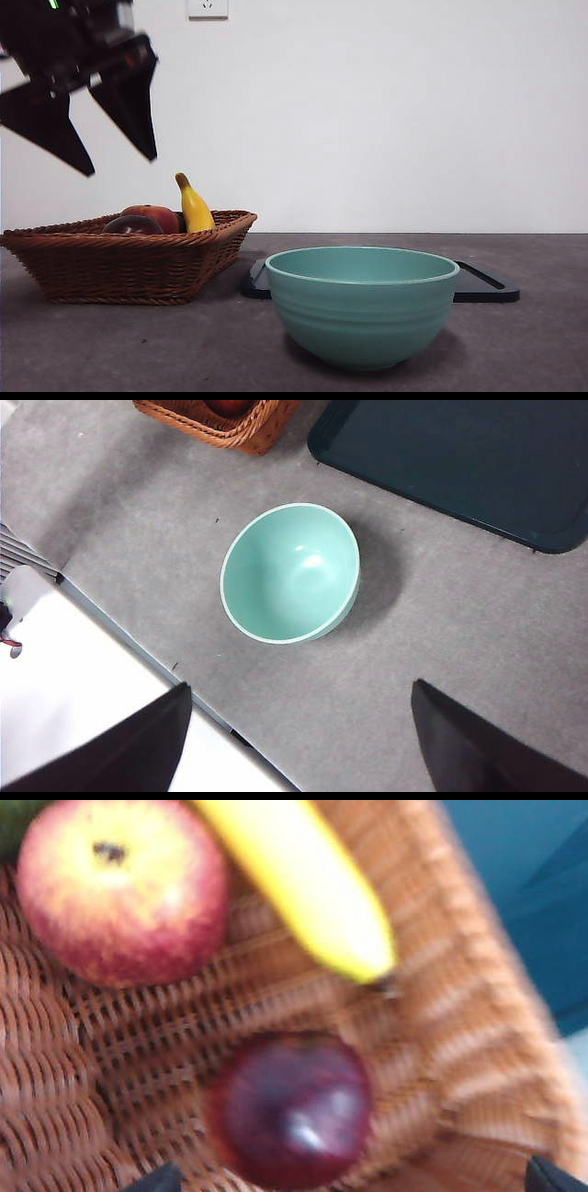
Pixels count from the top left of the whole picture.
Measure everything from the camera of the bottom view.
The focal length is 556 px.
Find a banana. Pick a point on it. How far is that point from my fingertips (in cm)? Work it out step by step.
Where the fingertips would meet: at (360, 1175), depth ≈ 12.3 cm
Banana: at (279, 856), depth ≈ 21.6 cm
Ahead = object depth - fingertip depth = 21.6 - 12.3 = 9.3 cm
Right of the fingertips ≈ -3.0 cm
Down from the fingertips ≈ -10.1 cm
Total distance = √(ahead² + right² + down²) = √(9.3² + (-3.0)² + (-10.1)²) = 14.1 cm
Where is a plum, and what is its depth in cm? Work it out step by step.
Location: (291, 1107)
Opposite edges: (206, 1112), (371, 1112)
Size in the image = 371 - 206 = 165 px
Physical size ≈ 5.6 cm
Depth = focal length × physical size / size in the image = 556 × 5.6 / 165 = 18.9 cm
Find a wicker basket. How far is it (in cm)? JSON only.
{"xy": [469, 1055], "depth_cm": 22.8}
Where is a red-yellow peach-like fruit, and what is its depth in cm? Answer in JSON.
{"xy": [123, 883], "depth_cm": 17.7}
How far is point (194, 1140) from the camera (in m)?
0.231
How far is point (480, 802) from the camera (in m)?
0.289
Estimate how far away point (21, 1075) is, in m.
0.193
